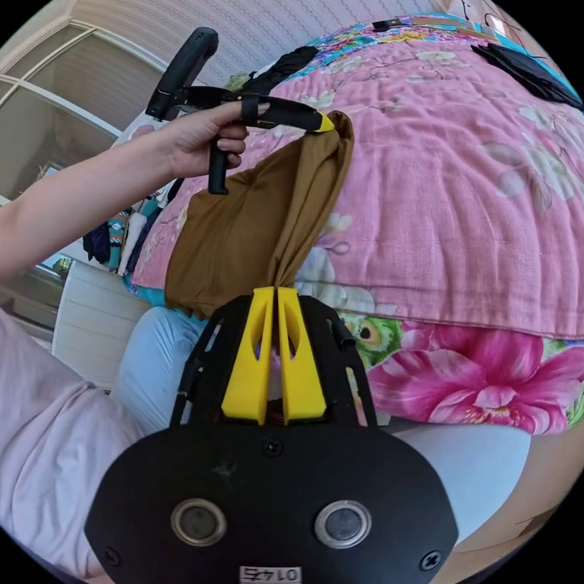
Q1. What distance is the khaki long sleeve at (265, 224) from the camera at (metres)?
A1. approx. 0.246 m

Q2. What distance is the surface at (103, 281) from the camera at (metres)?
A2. approx. 0.970 m

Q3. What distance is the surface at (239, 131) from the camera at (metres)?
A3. approx. 0.169 m

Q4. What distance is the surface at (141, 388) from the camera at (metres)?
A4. approx. 0.276 m

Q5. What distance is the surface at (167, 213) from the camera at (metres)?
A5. approx. 0.598 m

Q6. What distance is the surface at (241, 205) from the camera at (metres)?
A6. approx. 0.299 m

